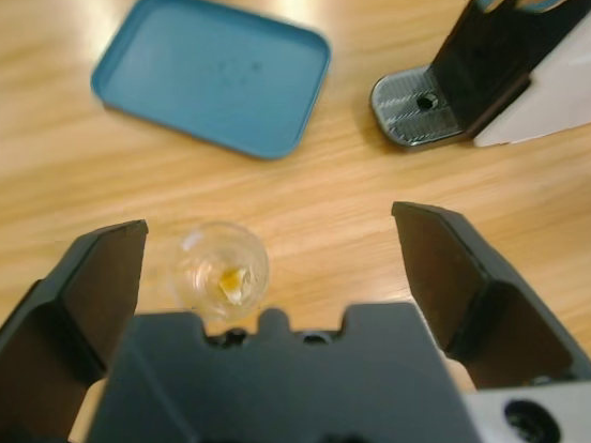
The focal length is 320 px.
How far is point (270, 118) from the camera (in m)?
0.344
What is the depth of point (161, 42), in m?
0.369
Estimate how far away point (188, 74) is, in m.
0.358
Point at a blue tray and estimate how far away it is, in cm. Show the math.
Location: (230, 76)
Endpoints: (115, 37), (313, 103)
Span in pixels = √((313 − 115)² + (103 − 37)²) = 209 px
True span ≈ 24.1 cm
Depth = focal length × true span / span in pixels = 320 × 24.1 / 209 = 36.9 cm
